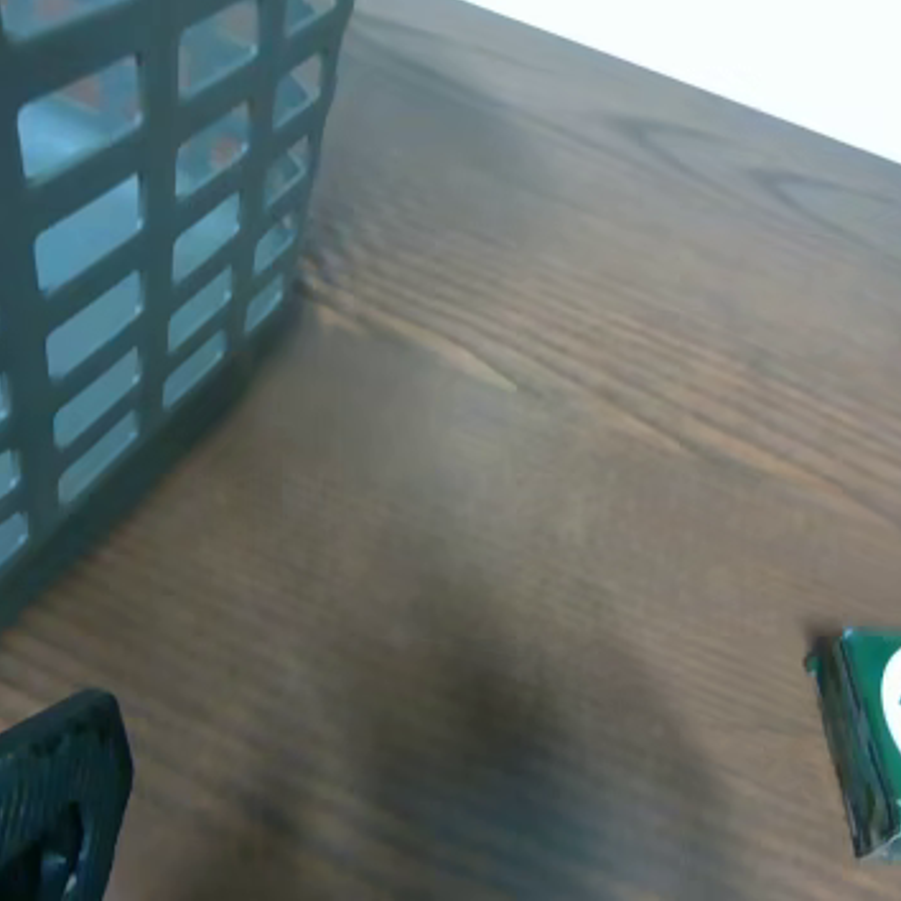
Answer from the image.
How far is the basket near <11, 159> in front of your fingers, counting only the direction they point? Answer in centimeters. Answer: Roughly 5.4 cm.
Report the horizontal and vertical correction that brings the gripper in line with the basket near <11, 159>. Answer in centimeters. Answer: Left by 7.3 cm and up by 5.7 cm.
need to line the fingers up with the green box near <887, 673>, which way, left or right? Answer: Right.
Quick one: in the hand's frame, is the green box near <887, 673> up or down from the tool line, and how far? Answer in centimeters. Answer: Down by 9.8 cm.
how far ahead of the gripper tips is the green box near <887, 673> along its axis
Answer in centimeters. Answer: Roughly 12.1 cm.
